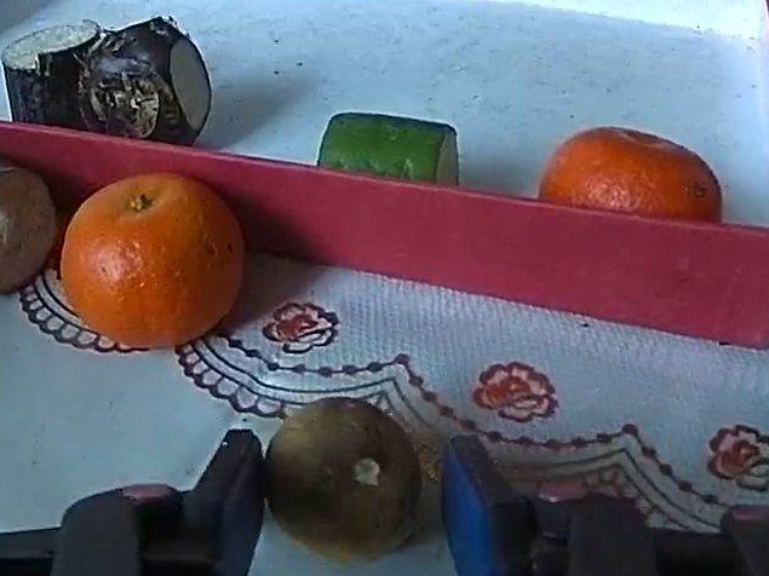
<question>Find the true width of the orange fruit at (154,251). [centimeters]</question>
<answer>4 cm</answer>
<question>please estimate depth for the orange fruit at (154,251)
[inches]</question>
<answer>8 in</answer>
